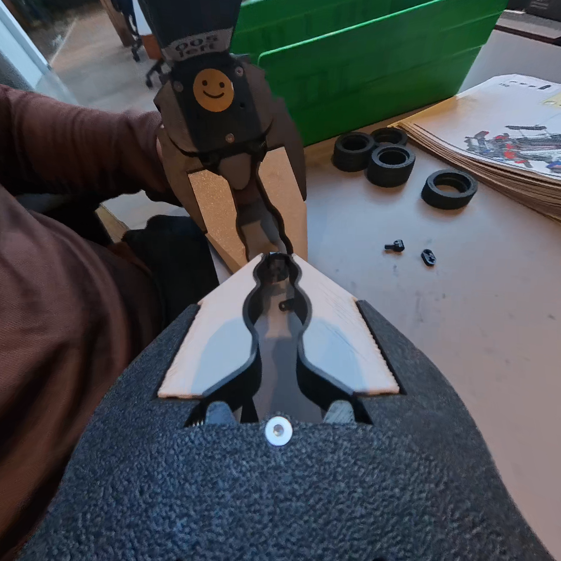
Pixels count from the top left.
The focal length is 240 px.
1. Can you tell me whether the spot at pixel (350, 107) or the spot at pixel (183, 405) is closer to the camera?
The spot at pixel (183, 405).
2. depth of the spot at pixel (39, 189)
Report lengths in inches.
11.6 inches.
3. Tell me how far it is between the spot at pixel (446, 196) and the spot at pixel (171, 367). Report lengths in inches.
9.9 inches.
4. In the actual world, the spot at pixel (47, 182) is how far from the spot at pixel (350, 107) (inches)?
14.8 inches.
